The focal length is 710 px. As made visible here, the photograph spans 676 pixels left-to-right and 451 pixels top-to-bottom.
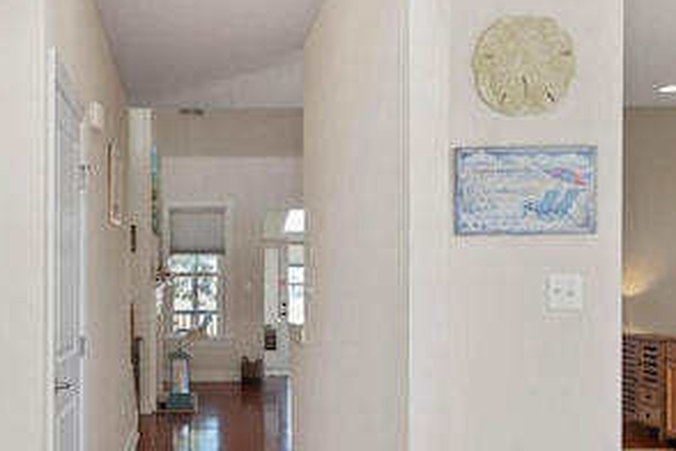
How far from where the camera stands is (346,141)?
3.42 m

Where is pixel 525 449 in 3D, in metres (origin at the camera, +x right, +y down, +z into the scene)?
(0.64, 0.80, 2.62)

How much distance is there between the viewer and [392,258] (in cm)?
256

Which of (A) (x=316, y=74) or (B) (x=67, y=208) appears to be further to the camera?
(A) (x=316, y=74)

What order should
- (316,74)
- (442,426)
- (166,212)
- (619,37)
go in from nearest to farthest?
1. (442,426)
2. (619,37)
3. (316,74)
4. (166,212)

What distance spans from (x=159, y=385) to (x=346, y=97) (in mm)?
5790

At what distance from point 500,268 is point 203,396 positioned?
22.1ft

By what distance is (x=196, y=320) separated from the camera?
33.5 ft

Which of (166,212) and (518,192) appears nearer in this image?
(518,192)

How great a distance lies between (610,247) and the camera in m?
2.72

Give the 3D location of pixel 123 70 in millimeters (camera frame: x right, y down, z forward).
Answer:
(-1545, -1103, 5036)

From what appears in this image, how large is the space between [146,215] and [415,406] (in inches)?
207

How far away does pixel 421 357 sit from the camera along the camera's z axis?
7.66ft

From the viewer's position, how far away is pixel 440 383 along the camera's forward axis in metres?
2.34

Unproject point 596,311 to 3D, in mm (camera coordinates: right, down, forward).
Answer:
(876, 318, 2699)

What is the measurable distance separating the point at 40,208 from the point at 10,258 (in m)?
0.20

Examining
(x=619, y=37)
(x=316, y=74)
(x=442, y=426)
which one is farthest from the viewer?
(x=316, y=74)

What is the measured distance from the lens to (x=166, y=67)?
5.08 meters

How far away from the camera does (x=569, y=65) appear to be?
2787 mm

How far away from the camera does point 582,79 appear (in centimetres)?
280

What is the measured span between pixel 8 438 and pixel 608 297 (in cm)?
214

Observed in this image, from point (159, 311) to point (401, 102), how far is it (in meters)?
6.49
